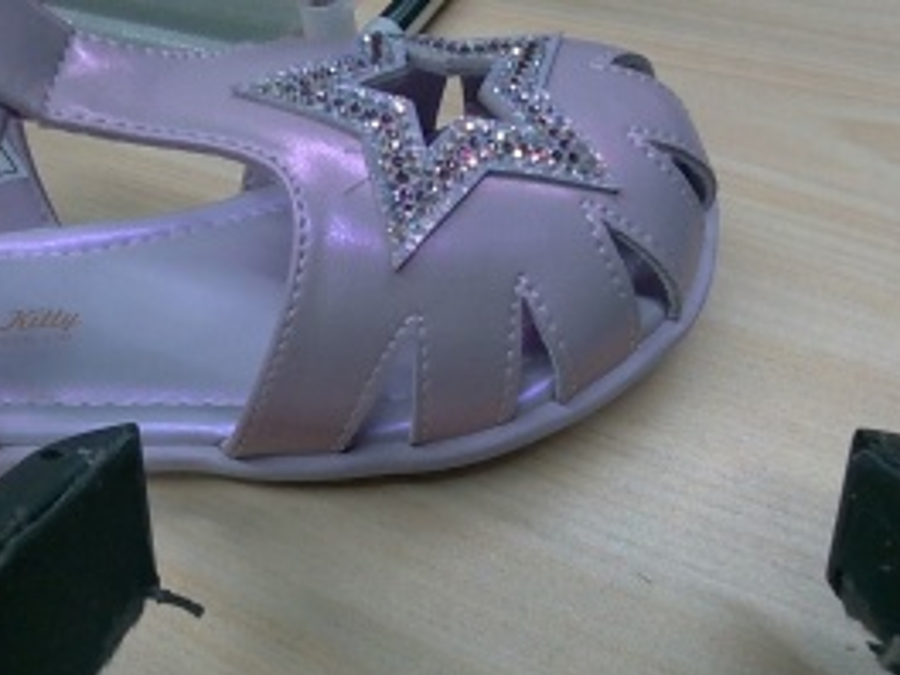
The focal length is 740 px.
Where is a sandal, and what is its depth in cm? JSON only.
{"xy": [376, 318], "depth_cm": 9.9}
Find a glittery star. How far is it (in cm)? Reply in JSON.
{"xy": [519, 144], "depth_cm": 10.2}
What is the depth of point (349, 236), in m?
0.10
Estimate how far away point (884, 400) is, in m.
0.13
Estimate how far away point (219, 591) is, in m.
0.12
